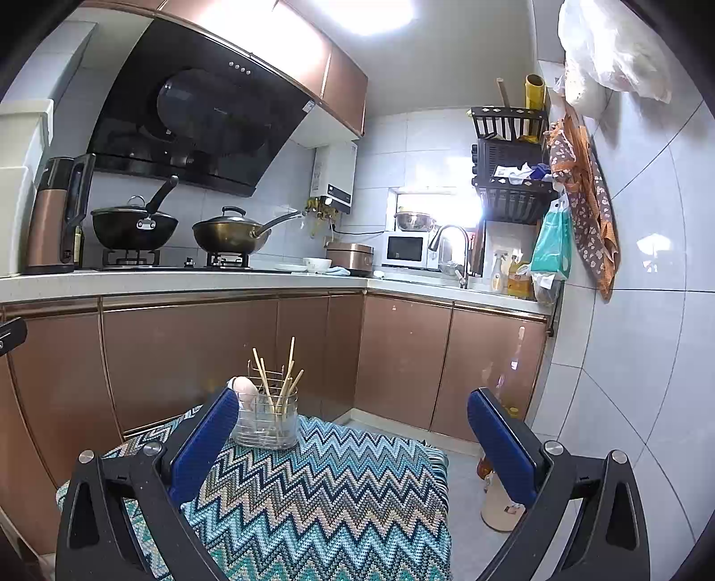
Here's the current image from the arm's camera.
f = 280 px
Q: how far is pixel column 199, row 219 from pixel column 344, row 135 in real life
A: roughly 93.7 centimeters
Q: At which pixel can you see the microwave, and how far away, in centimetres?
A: column 406, row 252, 177.9 centimeters
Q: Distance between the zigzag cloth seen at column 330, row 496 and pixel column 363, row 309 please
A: roughly 105.7 centimeters
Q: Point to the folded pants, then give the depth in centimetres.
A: not in frame
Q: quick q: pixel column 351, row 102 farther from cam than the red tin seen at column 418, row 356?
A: not visible
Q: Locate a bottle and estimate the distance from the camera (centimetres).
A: column 496, row 496, 72.0 centimeters
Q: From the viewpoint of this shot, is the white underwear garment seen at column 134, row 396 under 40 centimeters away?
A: white underwear garment not found
